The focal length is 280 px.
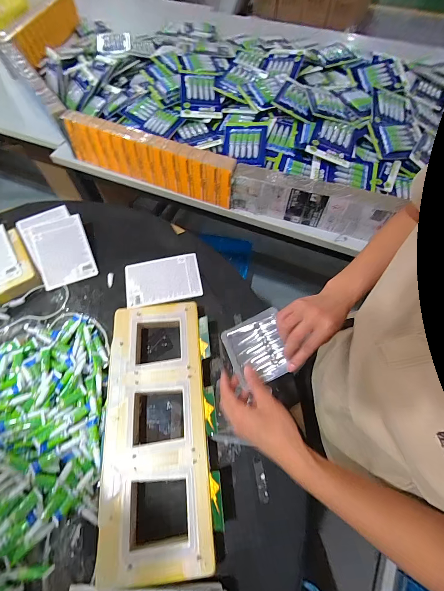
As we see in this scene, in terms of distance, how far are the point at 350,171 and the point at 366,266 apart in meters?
0.399

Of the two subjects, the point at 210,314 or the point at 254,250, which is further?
the point at 254,250

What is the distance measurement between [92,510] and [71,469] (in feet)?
0.236

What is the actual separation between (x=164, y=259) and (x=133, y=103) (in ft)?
1.838

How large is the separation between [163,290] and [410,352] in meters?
0.492

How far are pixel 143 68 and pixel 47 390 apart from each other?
39.72 inches

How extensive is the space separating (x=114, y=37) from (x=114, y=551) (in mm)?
1485

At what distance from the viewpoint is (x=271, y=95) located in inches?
30.84

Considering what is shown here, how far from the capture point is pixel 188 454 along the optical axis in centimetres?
45.6

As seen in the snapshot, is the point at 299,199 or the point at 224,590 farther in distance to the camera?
the point at 299,199

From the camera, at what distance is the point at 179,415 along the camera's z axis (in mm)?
523

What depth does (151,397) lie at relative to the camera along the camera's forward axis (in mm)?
533

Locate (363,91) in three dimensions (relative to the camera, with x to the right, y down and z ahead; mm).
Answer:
(416, -601, 828)

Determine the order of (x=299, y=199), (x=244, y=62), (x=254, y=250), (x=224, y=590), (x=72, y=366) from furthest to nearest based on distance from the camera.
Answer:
1. (x=254, y=250)
2. (x=244, y=62)
3. (x=299, y=199)
4. (x=72, y=366)
5. (x=224, y=590)

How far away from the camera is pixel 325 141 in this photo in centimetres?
71.1

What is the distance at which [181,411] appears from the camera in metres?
0.526

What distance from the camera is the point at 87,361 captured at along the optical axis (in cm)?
55.6

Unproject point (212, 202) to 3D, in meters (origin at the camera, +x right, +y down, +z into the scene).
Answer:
(-0.025, -0.252, 0.763)

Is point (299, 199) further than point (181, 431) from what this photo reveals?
Yes

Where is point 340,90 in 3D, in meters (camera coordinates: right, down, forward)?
(0.347, -0.603, 0.824)

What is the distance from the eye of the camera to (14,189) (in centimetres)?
205.8

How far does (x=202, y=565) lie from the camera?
0.396 metres

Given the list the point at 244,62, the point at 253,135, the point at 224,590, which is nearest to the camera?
the point at 224,590
